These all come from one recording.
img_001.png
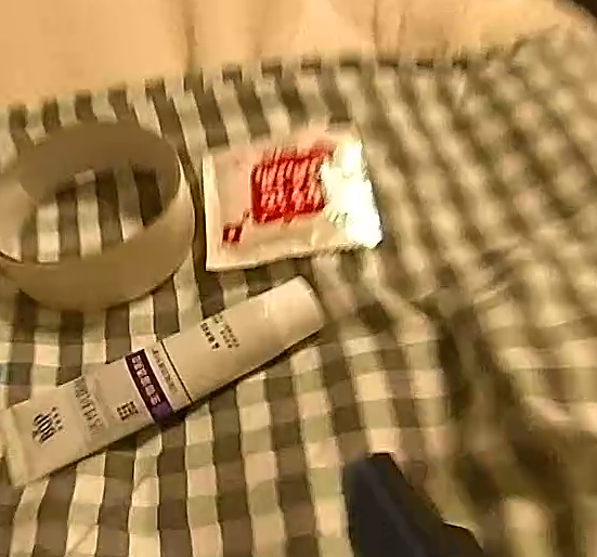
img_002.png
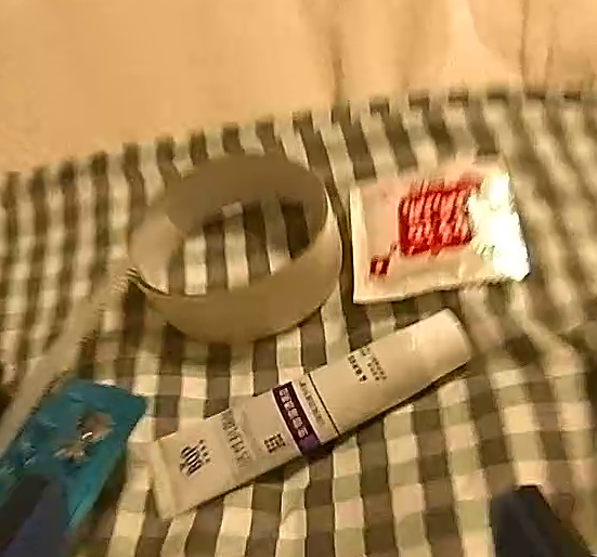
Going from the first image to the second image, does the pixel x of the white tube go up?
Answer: yes
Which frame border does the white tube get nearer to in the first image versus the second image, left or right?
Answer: left
